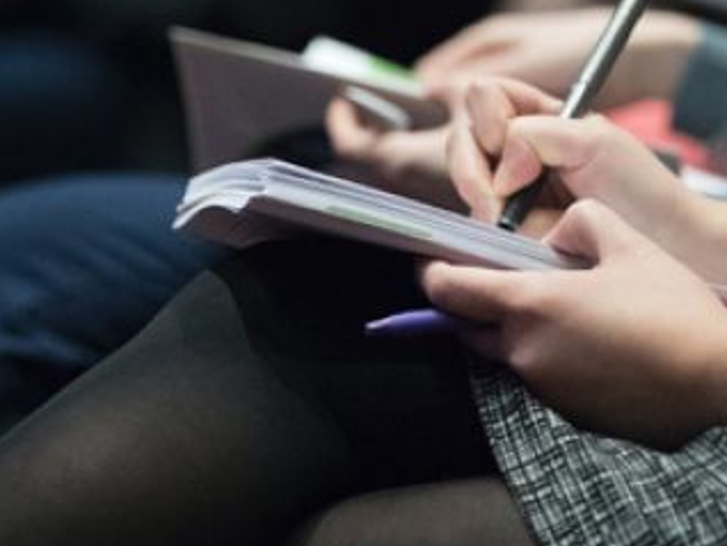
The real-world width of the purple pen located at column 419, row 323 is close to 1 cm.
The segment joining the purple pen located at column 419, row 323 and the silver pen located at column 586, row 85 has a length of 20 cm.
